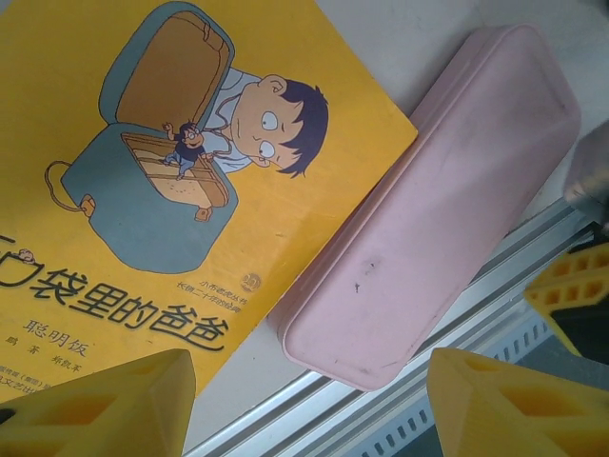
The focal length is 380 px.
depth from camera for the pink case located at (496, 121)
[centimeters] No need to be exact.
18 cm.

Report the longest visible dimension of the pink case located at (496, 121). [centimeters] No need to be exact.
20 cm.

